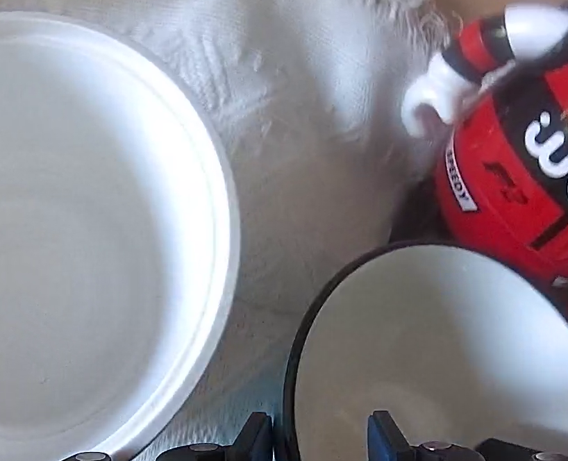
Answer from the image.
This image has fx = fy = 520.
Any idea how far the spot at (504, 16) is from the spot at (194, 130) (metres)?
approximately 0.127 metres

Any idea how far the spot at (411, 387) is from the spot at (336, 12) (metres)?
approximately 0.173 metres

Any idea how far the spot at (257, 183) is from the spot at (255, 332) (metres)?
approximately 0.063 metres

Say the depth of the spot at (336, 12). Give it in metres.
approximately 0.234 metres

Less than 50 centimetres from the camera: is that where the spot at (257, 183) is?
yes

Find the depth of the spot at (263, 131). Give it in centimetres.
approximately 22.9 centimetres

